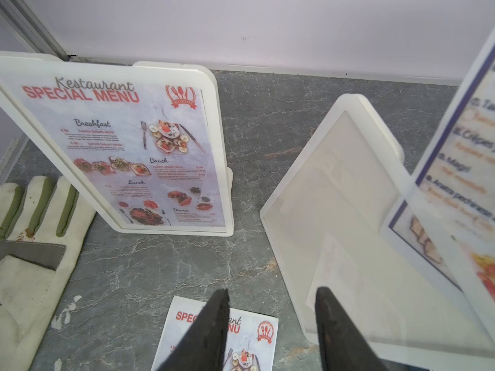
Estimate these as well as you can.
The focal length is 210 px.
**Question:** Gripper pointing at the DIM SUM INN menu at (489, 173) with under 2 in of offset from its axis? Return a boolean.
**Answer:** false

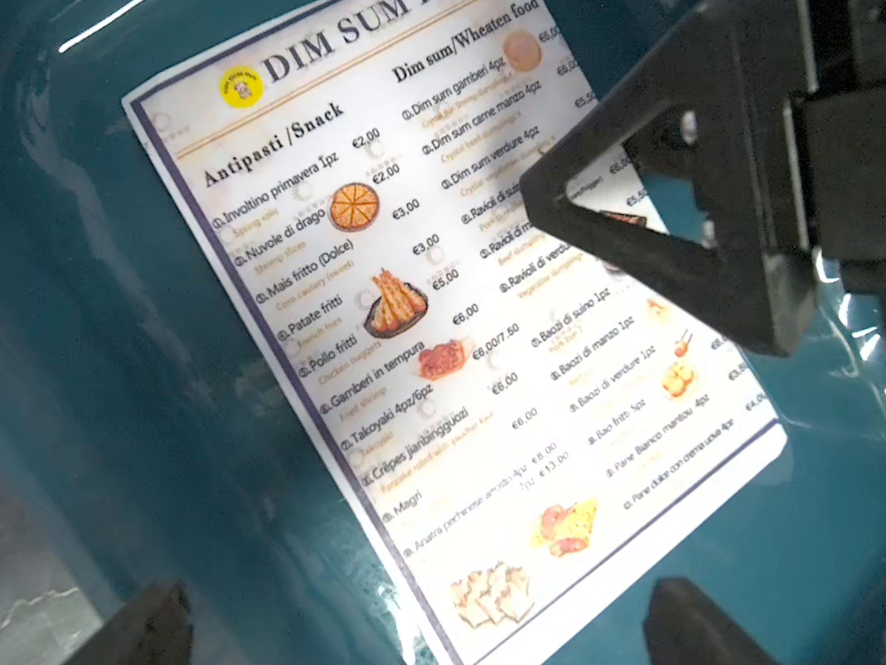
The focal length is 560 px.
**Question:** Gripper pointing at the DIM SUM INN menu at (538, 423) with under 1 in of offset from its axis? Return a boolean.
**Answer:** false

